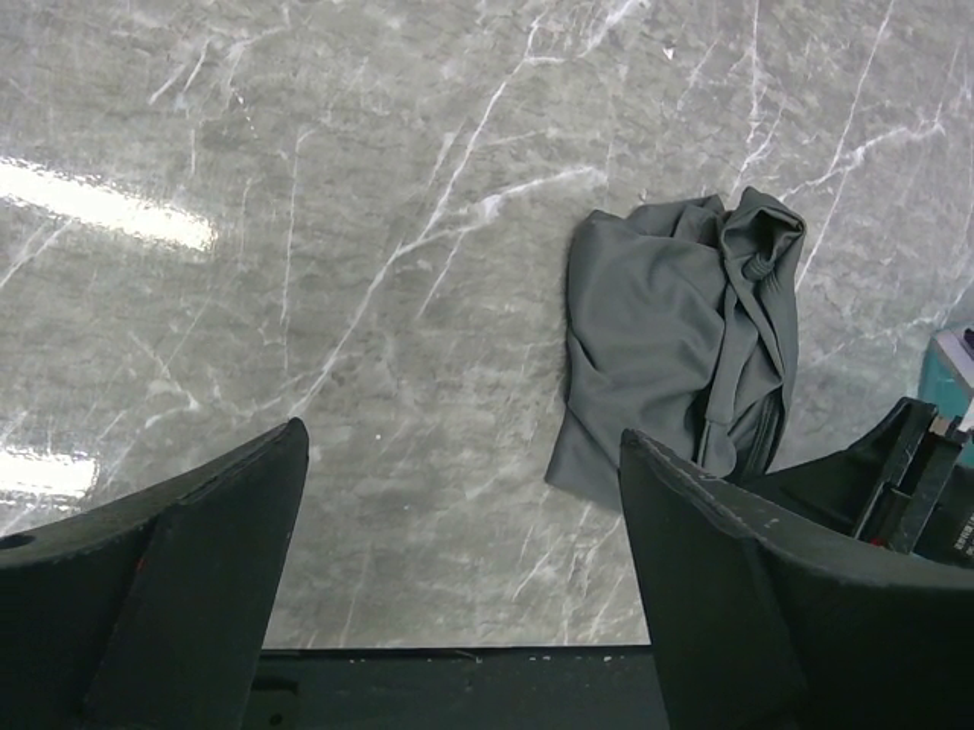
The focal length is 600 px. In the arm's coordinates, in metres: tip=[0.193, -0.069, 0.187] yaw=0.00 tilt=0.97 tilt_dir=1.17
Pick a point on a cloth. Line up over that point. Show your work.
Cloth: at (681, 288)
Spot straight below the gripper: (302, 394)
Offset right in the image ~ 0.222 m
Offset up in the image ~ 0.064 m
Image right, in the arm's axes = (cos(yaw), sin(yaw)) = (cos(0.00), sin(0.00)) = (1.000, 0.000)
Image up, in the arm's axes = (-sin(yaw), cos(yaw)) = (0.000, 1.000)
Move = offset right * image right + offset up * image up = 0.222 * (1.000, 0.000) + 0.064 * (0.000, 1.000) = (0.222, 0.064) m
New position = tip + move = (0.193, -0.069) + (0.222, 0.064) = (0.415, -0.005) m
Distance to move = sqrt(0.222**2 + 0.064**2) = 0.231 m
Already lined up (within 0.02 m)? 0.231 >= 0.02, so no
